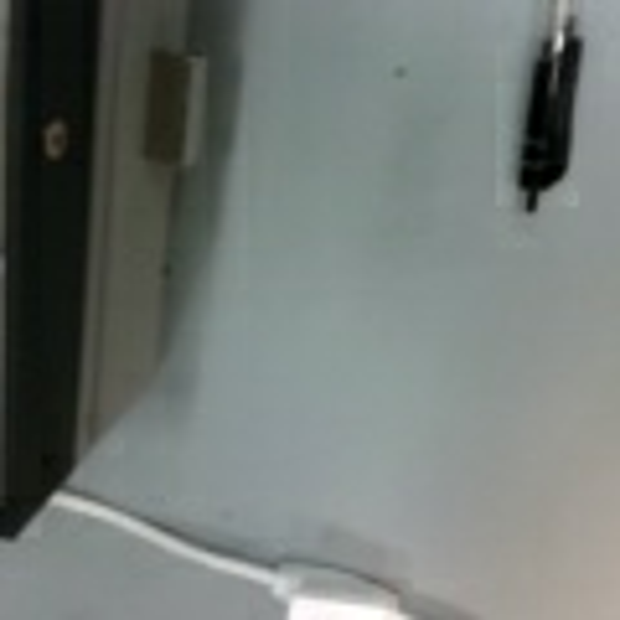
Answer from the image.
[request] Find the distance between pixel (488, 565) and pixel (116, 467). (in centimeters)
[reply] 17.6
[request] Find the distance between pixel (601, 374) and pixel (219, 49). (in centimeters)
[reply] 19.0
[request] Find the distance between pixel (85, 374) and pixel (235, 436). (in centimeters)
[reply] 9.7
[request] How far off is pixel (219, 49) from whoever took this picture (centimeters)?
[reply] 29.3
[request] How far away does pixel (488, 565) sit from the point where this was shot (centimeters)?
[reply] 35.0
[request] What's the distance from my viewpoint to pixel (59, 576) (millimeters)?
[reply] 400
